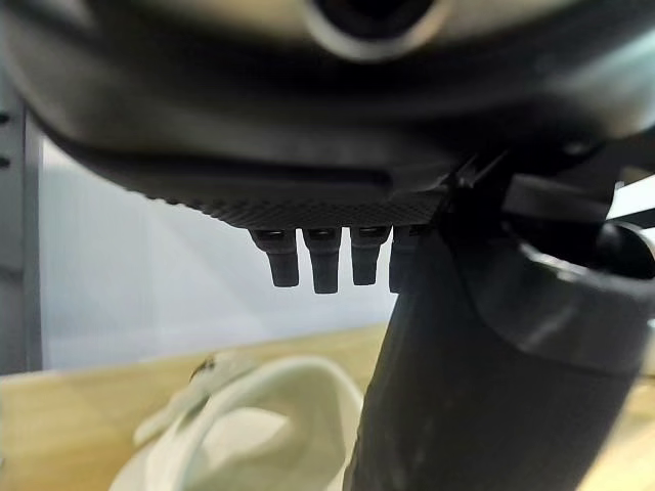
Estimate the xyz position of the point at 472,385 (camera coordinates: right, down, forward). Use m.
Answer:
(0.025, 0.025, 0.061)

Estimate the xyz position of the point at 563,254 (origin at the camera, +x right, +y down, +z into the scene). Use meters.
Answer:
(0.042, -0.001, 0.060)

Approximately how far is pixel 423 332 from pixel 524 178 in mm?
35

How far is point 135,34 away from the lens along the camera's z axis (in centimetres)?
4.0

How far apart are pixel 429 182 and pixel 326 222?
0.032m

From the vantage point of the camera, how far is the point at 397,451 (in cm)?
7.7

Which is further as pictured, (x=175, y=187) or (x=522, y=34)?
(x=175, y=187)

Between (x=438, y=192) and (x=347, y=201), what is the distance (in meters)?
0.019

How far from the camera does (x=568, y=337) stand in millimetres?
54

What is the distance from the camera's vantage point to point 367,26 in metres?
0.041

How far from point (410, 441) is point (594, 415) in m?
0.036

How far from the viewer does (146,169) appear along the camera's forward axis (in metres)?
0.058

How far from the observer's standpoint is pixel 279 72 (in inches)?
1.77

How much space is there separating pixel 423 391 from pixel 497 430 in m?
0.015

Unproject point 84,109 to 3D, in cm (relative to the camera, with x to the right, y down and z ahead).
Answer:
(-4.0, -2.3, 4.9)

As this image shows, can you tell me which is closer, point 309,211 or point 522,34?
point 522,34

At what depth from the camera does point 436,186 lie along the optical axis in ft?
0.210

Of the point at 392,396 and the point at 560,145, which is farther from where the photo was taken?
the point at 392,396

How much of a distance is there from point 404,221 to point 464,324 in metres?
0.033

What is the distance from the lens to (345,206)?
0.072 meters

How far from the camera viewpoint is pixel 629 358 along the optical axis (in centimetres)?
5.5
